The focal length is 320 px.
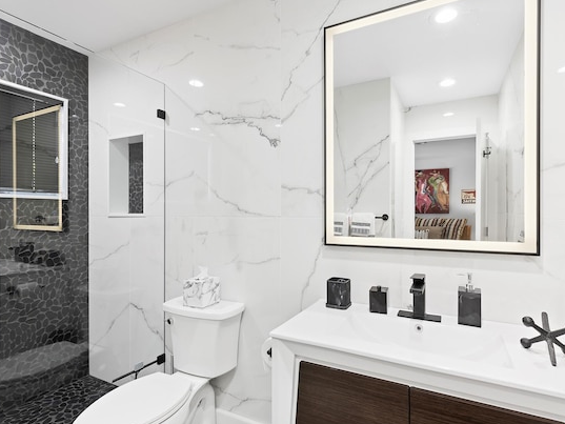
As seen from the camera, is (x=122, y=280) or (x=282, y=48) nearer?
(x=282, y=48)

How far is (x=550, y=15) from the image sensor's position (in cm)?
111

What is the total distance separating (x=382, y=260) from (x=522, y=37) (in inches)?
39.5

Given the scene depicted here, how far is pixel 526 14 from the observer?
1142 millimetres

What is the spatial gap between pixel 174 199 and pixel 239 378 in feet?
3.72

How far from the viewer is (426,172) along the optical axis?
1.34 m

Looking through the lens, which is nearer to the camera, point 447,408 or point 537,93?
point 447,408

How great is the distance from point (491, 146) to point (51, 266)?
6.99ft

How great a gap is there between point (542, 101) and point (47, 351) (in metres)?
2.51

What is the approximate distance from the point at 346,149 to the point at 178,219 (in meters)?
1.15

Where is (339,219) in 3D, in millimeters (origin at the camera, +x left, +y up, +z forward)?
(-274, -35, 1520)

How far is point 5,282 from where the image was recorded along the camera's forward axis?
150 cm

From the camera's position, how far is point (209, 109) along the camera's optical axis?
6.35ft

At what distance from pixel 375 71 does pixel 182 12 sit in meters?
1.26

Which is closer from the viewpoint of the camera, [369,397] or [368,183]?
[369,397]

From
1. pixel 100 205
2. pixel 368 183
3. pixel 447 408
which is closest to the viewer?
pixel 447 408

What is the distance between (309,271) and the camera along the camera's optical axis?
1590mm

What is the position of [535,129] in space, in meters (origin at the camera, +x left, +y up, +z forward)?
(-0.92, 0.30, 1.13)

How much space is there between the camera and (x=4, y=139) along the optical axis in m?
1.47

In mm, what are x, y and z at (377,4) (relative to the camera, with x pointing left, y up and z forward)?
(-426, 927, 1430)

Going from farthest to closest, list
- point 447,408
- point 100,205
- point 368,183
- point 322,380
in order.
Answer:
point 100,205 → point 368,183 → point 322,380 → point 447,408

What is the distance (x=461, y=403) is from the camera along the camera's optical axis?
2.84ft

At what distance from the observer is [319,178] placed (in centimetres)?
157
